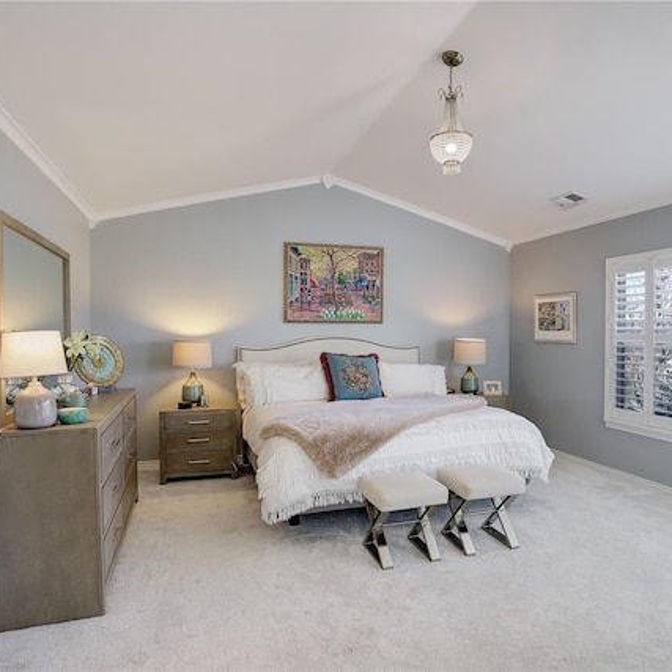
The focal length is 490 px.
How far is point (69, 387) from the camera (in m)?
2.657
